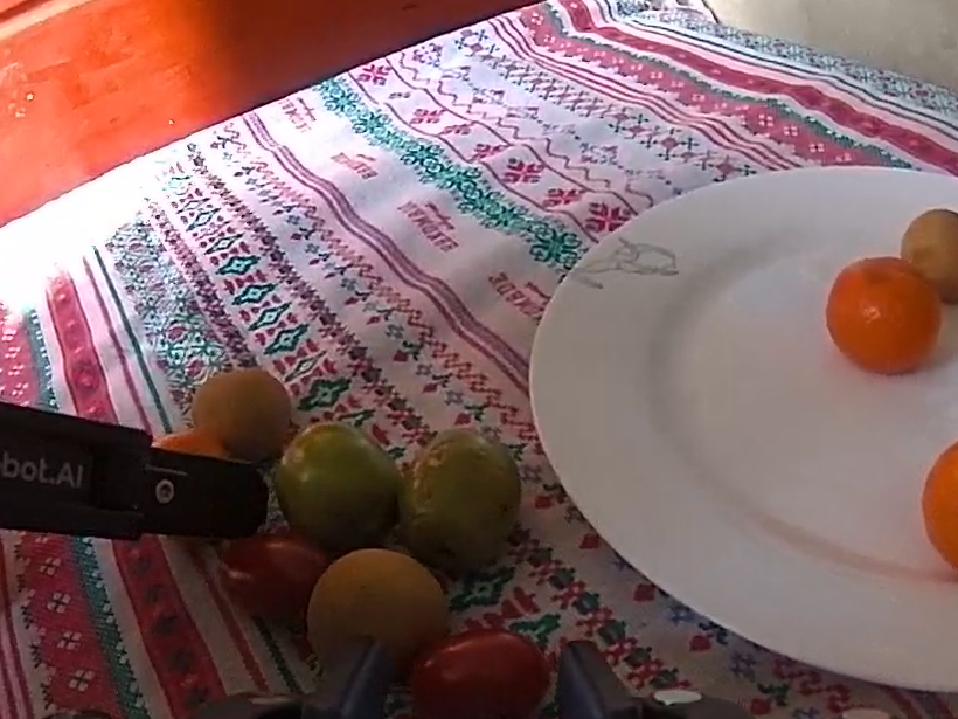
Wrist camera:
The depth of the green fruit at pixel (x=338, y=483) is 0.195 m.
The direct distance between the green fruit at pixel (x=338, y=483) and the white plate at pixel (x=747, y=467) works out to 0.094 m.
The physical width of the green fruit at pixel (x=338, y=483) comes out to 0.030 m.
The white plate is at a depth of 0.195 m.
